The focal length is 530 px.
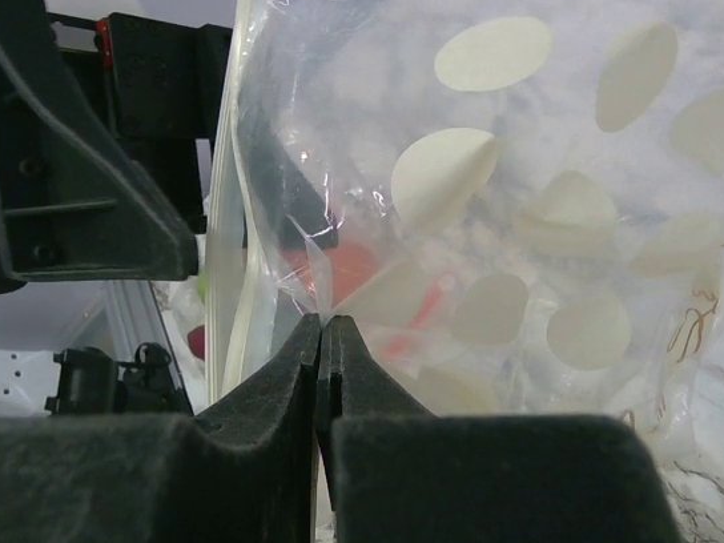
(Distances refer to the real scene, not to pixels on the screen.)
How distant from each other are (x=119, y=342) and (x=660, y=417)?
666 millimetres

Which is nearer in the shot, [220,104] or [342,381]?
[342,381]

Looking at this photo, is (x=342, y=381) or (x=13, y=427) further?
(x=342, y=381)

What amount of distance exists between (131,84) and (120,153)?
0.06 metres

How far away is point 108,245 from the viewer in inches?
6.57

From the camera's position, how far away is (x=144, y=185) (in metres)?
0.16

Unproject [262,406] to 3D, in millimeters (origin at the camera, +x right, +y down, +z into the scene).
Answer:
(-16, 21, 82)

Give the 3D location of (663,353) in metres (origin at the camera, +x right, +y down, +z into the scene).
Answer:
(0.199, 0.054, 0.349)

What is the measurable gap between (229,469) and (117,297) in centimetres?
82.6

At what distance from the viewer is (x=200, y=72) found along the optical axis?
0.23 metres

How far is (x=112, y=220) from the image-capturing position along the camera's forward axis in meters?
0.16

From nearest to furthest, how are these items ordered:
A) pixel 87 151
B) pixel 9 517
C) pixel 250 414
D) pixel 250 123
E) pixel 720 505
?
pixel 9 517, pixel 250 414, pixel 87 151, pixel 250 123, pixel 720 505

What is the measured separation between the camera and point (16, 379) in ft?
1.59

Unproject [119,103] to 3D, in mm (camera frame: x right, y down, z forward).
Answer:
(-96, -66, 202)

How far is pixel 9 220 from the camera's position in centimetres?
17.0

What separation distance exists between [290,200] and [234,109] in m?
0.04

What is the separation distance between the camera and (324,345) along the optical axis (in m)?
0.12

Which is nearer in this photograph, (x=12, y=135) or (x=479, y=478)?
(x=479, y=478)

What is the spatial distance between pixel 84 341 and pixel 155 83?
691 millimetres

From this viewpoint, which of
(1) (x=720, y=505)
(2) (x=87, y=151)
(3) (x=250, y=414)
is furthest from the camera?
(1) (x=720, y=505)

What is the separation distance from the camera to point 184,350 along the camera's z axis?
2.138ft

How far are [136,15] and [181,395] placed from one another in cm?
49.0

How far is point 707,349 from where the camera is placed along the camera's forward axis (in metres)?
0.35
